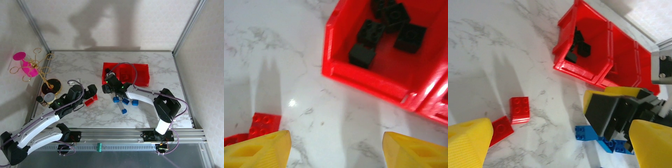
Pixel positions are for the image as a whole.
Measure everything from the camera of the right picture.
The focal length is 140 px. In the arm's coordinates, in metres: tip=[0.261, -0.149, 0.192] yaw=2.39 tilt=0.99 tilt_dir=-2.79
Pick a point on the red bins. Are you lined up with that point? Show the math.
Red bins: pixel (588, 71)
Where the gripper would land if lowered straight down: (506, 127)
Offset right in the image: about 0.164 m
Offset up in the image: about 0.128 m
Image right, in the arm's axes = (cos(yaw), sin(yaw)) = (cos(2.39), sin(2.39)) = (-0.731, 0.683)
Image up, in the arm's axes = (-sin(yaw), cos(yaw)) = (-0.683, -0.731)
Move = offset right * image right + offset up * image up = 0.164 * (-0.731, 0.683) + 0.128 * (-0.683, -0.731) = (-0.207, 0.018) m
Goal = tip + move = (0.261, -0.149) + (-0.207, 0.018) = (0.054, -0.131) m
Length of the move = sqrt((-0.207)^2 + 0.018^2) = 0.208 m
Lined up (within 0.02 m)? 0.208 >= 0.02, so no
